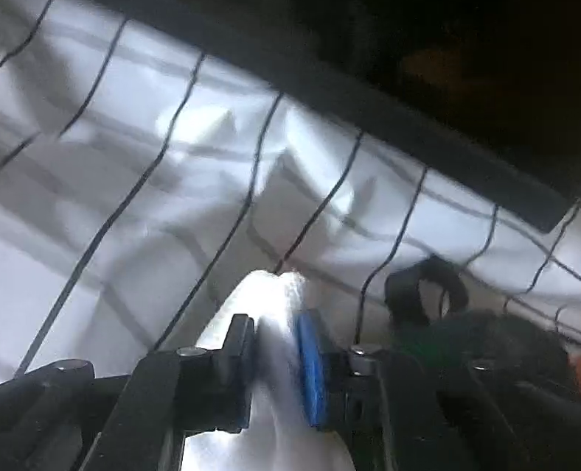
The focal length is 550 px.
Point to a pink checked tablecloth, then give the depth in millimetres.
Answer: I can't tell, because I don't see any pink checked tablecloth.
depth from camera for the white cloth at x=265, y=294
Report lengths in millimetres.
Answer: 147 millimetres.
